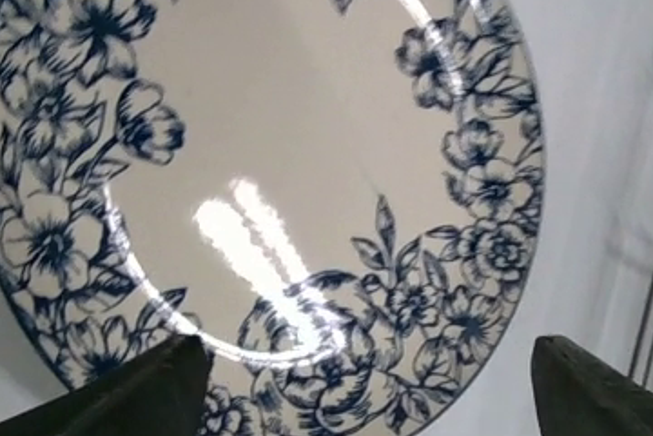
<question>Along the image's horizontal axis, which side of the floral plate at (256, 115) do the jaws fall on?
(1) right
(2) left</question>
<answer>(1) right</answer>
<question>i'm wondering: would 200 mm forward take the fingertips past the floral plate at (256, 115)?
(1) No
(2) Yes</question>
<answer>(2) Yes</answer>
